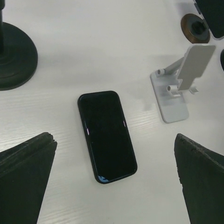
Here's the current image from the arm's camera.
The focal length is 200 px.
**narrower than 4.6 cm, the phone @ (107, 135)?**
No.

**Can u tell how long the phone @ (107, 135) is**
I'd put the phone @ (107, 135) at 15.0 cm.

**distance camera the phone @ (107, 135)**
That's 33.9 cm.

